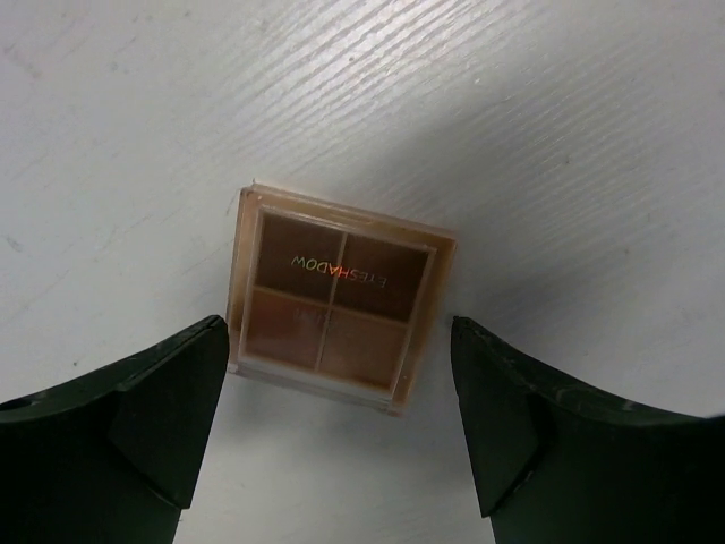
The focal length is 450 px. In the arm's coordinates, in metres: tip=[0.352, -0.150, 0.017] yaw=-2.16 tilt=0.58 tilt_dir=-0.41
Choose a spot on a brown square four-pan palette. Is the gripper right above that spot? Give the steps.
Brown square four-pan palette: at (334, 304)
Where the gripper would land: (338, 325)
Error right in the picture ≈ -0.001 m
Error up in the picture ≈ 0.008 m
Picture right, in the arm's axes = (cos(yaw), sin(yaw)) = (cos(-2.16), sin(-2.16)) = (-0.556, -0.831)
Picture up, in the arm's axes = (-sin(yaw), cos(yaw)) = (0.831, -0.556)
Move = error right · picture right + error up · picture up = -0.001 · (-0.556, -0.831) + 0.008 · (0.831, -0.556) = (0.007, -0.004) m
New position = tip + move = (0.352, -0.150) + (0.007, -0.004) = (0.359, -0.154) m
Distance to move = √(0.007² + (-0.004)²) = 0.008 m
Lined up (within 0.02 m)? 0.008 < 0.02, so yes
